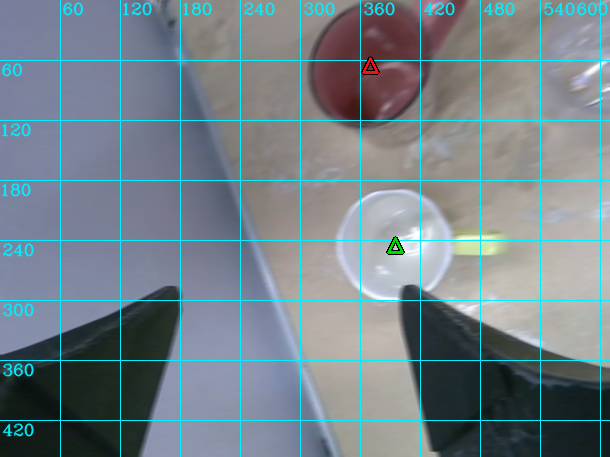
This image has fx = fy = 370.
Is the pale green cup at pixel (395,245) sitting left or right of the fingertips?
right
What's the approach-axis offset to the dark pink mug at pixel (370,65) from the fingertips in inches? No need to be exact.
11
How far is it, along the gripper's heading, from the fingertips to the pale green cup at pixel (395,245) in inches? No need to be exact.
7
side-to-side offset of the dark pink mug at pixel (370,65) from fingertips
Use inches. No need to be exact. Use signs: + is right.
3
